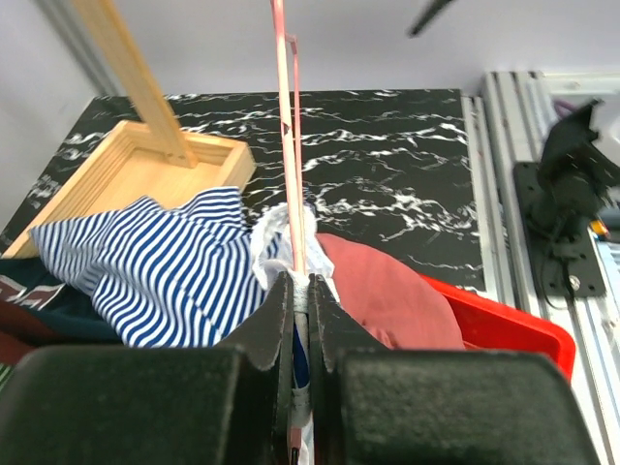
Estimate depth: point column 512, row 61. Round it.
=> approximately 0.62 m
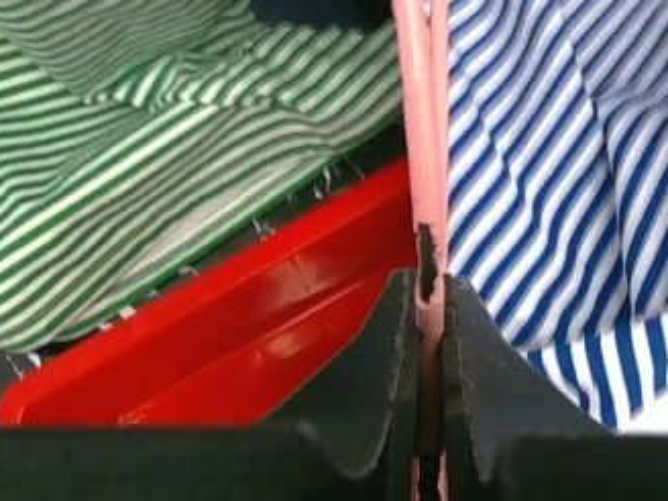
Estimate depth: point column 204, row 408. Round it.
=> approximately 0.44 m
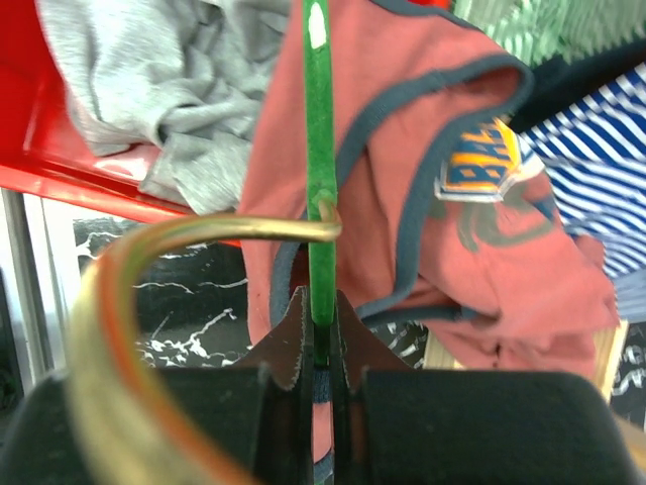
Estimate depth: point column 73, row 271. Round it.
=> approximately 0.33 m
